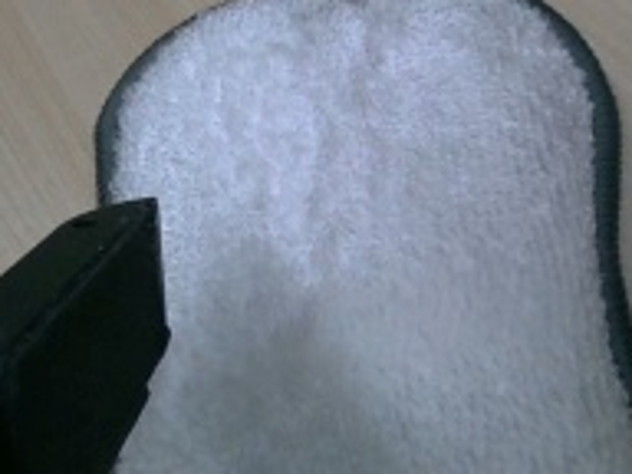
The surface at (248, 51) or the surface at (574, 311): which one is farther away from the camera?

the surface at (248, 51)

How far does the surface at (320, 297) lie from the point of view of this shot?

about 0.130 m

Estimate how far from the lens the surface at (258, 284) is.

about 0.134 m

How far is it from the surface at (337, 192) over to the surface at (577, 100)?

about 0.051 m

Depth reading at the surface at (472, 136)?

about 0.136 m

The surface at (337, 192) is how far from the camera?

about 0.137 m

